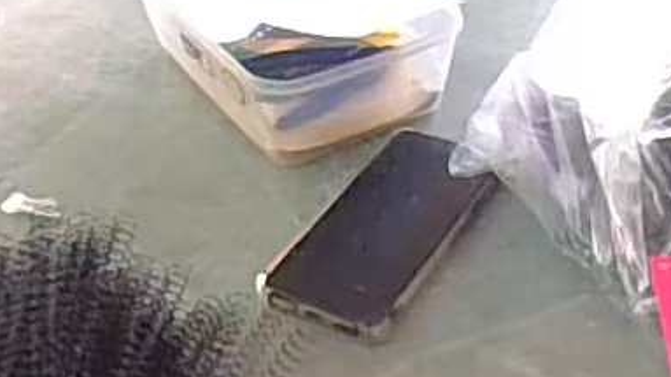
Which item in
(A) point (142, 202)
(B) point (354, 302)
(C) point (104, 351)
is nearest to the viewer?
(C) point (104, 351)

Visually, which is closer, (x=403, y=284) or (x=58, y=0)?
(x=403, y=284)

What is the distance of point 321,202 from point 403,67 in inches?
5.14

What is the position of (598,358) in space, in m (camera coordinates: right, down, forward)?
(0.140, 0.090, 0.538)

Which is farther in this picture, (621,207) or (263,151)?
(263,151)

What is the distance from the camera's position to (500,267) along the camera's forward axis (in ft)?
1.946

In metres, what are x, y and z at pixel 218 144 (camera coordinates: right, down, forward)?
(-0.079, -0.030, 0.722)

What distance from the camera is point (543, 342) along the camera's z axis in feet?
1.812

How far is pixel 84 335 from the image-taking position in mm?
470

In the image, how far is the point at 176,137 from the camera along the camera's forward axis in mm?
735

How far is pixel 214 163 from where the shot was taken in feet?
2.306

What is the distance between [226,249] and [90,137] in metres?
0.175

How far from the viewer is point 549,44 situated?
0.675m

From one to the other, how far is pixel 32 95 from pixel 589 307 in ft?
1.449

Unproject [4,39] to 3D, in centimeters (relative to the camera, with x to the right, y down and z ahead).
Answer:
(-25.8, -11.6, 85.4)

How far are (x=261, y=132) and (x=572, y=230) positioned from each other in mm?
225

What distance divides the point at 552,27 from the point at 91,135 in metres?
0.324

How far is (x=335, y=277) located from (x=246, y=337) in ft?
0.246

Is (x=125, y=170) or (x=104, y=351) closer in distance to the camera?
(x=104, y=351)

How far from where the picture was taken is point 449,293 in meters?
0.580

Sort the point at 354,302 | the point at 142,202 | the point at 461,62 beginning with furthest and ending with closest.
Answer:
the point at 461,62 > the point at 142,202 > the point at 354,302

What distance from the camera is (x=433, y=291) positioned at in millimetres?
582

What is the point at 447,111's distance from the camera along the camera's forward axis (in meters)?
0.736
